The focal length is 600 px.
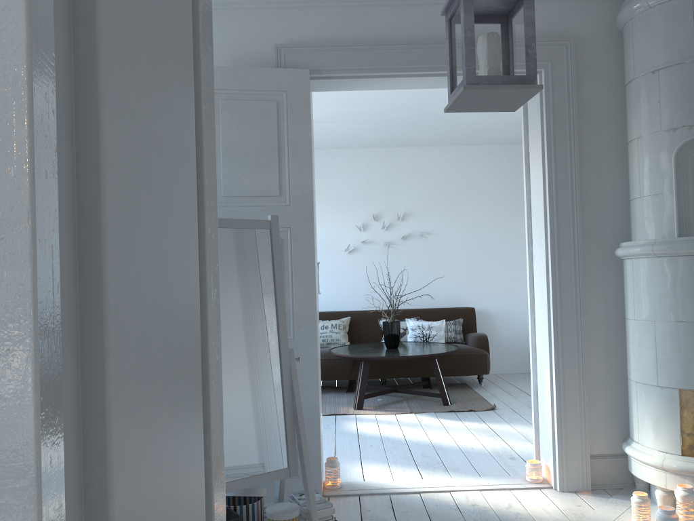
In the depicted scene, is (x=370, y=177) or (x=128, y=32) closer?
(x=128, y=32)

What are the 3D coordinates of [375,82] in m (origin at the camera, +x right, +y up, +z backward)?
(0.16, 1.08, -3.42)

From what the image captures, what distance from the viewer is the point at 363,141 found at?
7.02 meters

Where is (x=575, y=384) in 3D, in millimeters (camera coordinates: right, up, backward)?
(1252, -622, -3300)

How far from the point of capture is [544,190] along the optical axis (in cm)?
336

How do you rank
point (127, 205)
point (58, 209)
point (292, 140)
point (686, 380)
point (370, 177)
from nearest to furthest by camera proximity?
point (58, 209) < point (127, 205) < point (686, 380) < point (292, 140) < point (370, 177)

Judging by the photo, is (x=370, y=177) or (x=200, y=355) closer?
(x=200, y=355)

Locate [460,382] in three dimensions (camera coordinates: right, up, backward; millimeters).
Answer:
(1292, -1259, -6840)

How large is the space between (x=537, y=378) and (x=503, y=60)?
7.64ft

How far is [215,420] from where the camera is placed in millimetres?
581

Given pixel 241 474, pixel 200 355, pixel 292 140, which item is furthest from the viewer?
pixel 292 140

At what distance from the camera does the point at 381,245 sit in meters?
7.34

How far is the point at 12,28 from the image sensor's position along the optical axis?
0.78 feet

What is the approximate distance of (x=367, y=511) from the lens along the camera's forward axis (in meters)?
3.11

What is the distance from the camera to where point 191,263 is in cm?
50

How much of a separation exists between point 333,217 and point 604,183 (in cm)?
427

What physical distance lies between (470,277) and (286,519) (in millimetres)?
5299

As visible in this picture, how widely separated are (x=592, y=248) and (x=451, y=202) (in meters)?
4.05

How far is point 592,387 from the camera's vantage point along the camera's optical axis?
3.35m

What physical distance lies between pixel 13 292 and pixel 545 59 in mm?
3531

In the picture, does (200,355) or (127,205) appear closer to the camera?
(127,205)

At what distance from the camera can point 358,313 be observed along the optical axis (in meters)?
7.09

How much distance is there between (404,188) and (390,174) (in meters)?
0.24
